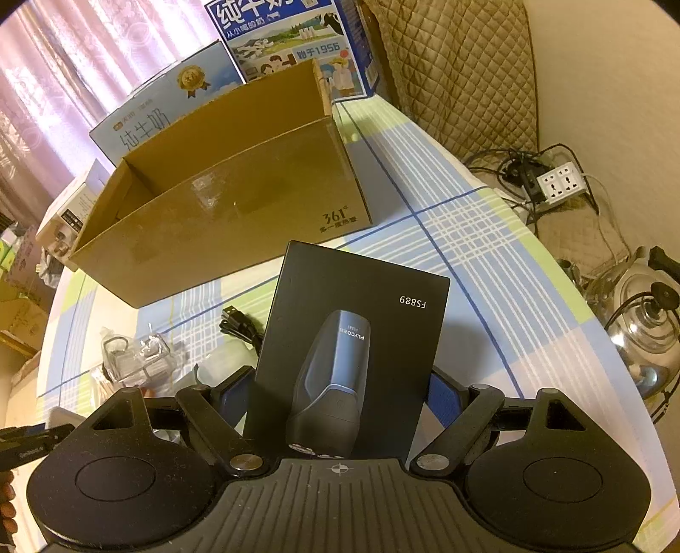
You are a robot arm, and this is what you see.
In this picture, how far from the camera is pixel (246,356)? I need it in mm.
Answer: 280 millimeters
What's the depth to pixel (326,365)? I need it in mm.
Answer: 109 millimeters
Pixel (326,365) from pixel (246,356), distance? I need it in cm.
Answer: 19.2 centimeters
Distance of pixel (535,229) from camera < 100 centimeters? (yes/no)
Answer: yes
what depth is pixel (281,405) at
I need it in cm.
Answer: 11.3 centimeters
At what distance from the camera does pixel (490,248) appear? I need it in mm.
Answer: 259 millimeters
